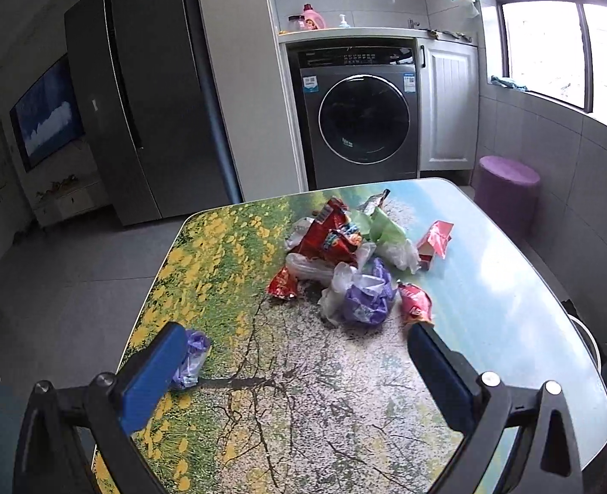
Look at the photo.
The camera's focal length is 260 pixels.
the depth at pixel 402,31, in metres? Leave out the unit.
0.920

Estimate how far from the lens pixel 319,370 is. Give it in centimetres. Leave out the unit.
23.6

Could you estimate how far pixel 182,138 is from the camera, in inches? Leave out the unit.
47.6

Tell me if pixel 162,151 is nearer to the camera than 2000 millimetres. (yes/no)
Yes

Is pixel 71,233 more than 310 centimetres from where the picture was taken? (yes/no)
No

